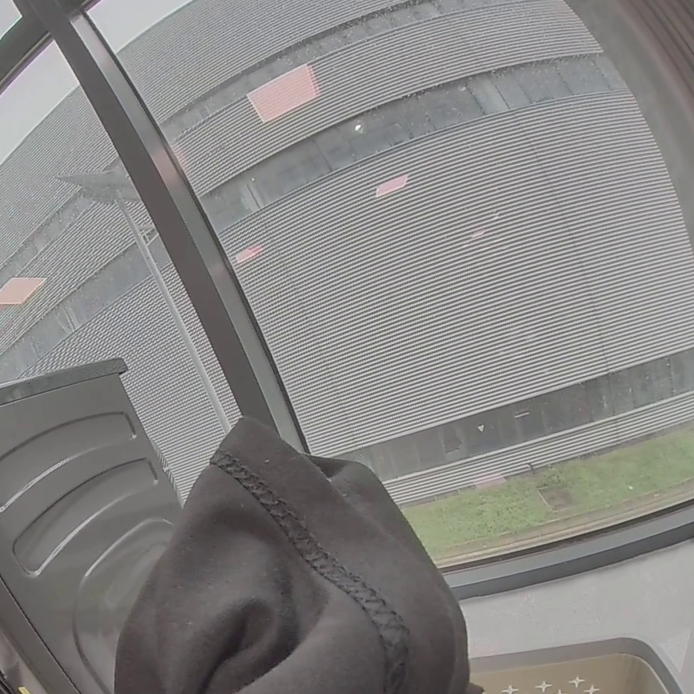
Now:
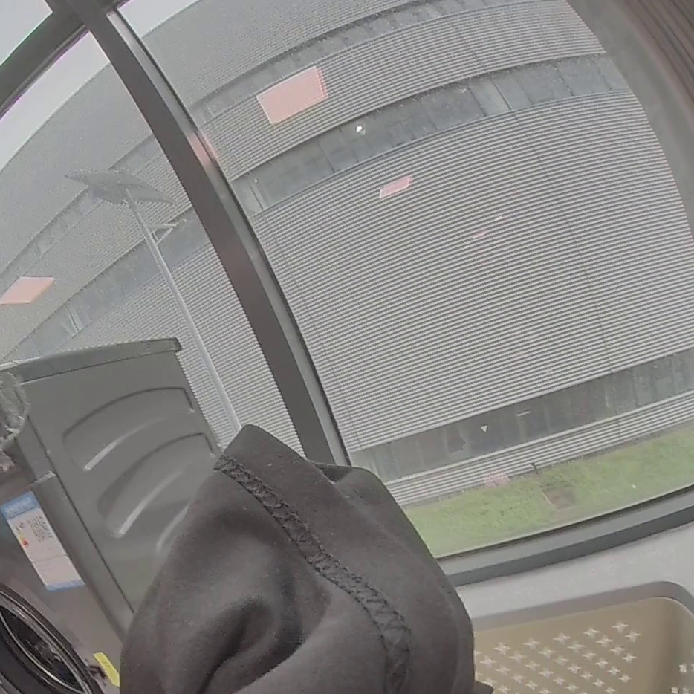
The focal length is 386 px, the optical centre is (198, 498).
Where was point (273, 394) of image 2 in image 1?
[236, 410]
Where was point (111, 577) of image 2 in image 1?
[24, 617]
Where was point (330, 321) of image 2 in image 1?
[295, 333]
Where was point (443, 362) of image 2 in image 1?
[414, 376]
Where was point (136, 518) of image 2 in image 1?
[57, 555]
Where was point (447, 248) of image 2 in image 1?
[419, 255]
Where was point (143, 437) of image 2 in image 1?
[70, 470]
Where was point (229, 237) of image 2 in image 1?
[187, 248]
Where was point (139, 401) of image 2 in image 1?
[69, 432]
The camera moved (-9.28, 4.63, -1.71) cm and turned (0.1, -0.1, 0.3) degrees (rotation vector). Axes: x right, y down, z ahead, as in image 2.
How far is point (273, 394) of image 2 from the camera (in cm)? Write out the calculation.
In image 1: (236, 410)
Lens distortion: small
Corrected for the turn = (236, 410) rotated by (-0.1, 0.1, -0.3) degrees = (236, 410)
Parallax in x = 236 − 273 = -37 px
Pixels from centre = 236 − 198 = 38 px
Depth = (focal length × move right − pixels from centre × move ahead) ÷ parallax = (386 × (-9.28) − 38 × (-1.71)) ÷ (-37) = (-3582.08 − (-64.98)) ÷ (-37) = -3517.1 ÷ (-37) = 95.1 cm
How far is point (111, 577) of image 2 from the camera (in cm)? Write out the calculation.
In image 1: (24, 617)
Lens distortion: too large to triangulate
Depth ≈ 40.4 cm
